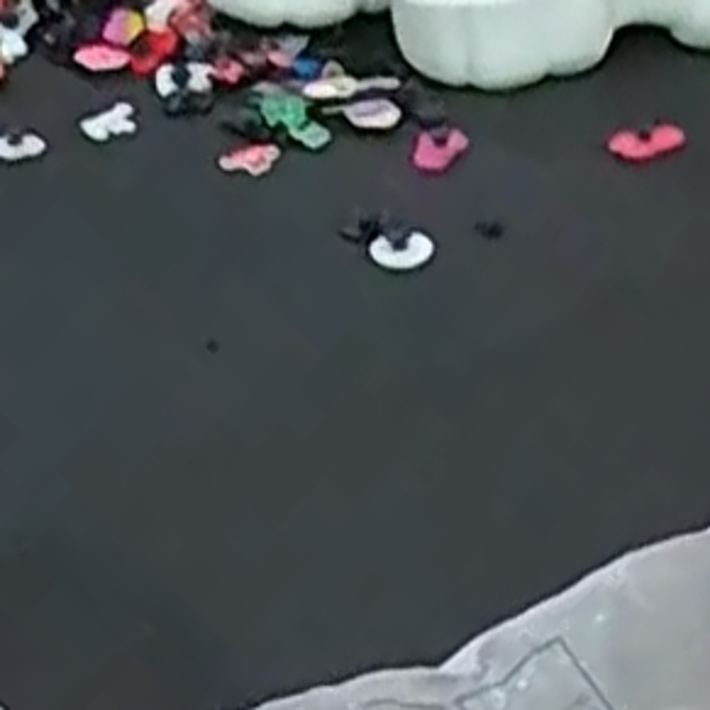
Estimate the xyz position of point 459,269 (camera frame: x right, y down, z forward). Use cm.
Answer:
(4.5, -3.6, 67.9)

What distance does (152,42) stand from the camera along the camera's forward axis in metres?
0.876

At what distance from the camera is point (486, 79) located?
82.3cm

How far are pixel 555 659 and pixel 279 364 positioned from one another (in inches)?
8.45

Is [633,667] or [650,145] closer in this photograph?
[633,667]

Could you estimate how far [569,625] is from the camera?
458 millimetres

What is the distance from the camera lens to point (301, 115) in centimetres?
80.5

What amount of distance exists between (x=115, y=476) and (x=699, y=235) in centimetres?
26.7

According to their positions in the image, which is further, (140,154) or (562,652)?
(140,154)

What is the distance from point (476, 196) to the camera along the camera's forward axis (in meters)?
0.733

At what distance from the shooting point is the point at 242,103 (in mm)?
821

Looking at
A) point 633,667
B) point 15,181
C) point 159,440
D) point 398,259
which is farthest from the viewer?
point 15,181

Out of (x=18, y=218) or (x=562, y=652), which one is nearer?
(x=562, y=652)

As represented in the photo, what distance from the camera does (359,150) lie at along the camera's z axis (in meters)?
0.786

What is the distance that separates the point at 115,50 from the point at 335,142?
159mm

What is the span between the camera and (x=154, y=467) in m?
0.579

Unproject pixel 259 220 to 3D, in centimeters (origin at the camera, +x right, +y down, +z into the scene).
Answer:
(-4.4, -6.2, 73.9)

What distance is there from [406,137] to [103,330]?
0.208 metres

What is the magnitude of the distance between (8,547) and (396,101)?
354 mm

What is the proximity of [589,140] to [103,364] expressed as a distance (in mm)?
281

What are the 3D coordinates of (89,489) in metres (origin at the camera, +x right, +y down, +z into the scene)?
(-0.096, 0.048, 0.566)

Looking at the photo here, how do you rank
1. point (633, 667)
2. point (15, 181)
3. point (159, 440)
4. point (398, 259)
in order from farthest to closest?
point (15, 181)
point (398, 259)
point (159, 440)
point (633, 667)

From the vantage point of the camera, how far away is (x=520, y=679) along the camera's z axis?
0.452 metres
